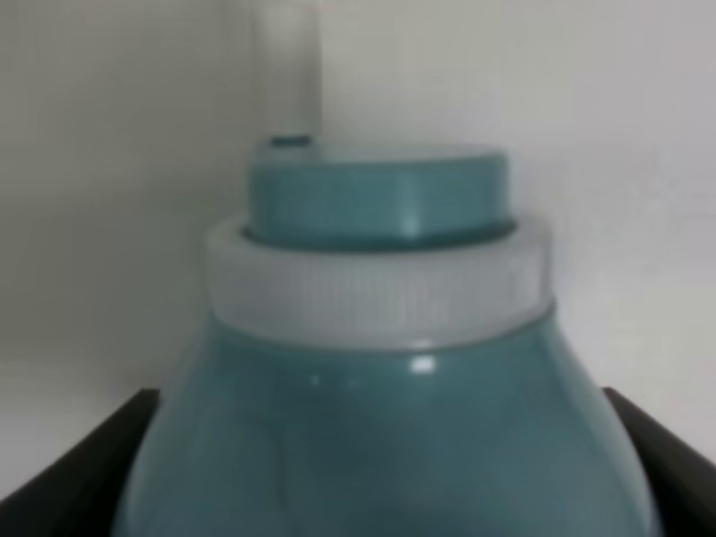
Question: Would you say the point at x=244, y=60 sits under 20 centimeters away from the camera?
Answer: Yes.

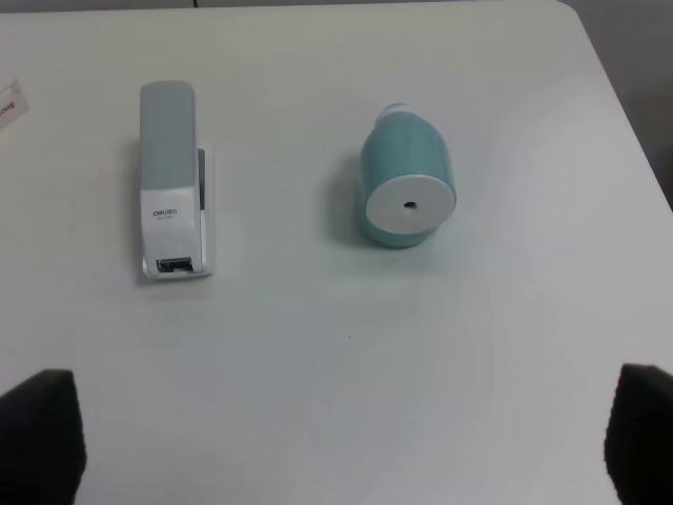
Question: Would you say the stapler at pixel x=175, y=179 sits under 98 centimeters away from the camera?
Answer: Yes.

